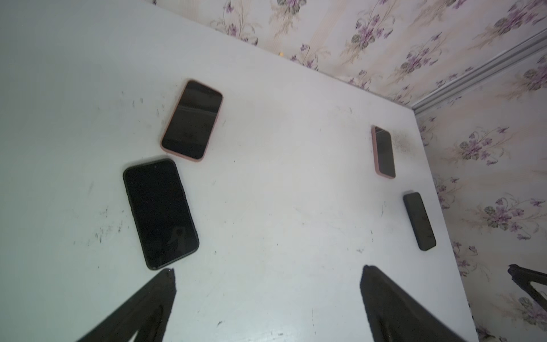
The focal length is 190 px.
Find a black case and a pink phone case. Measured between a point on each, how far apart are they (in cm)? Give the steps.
Black case: at (159, 213), depth ~ 29.7 cm
Pink phone case: at (192, 120), depth ~ 35.8 cm
Difference across the image ~ 15.2 cm
Depth difference = 35.8 - 29.7 = 6.1 cm
Straight-line distance = sqrt(difference across the image**2 + depth difference**2) = sqrt(15.2**2 + 6.1**2) = 16.4 cm
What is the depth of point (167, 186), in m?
0.311
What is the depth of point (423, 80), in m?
0.686
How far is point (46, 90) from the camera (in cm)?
28.7
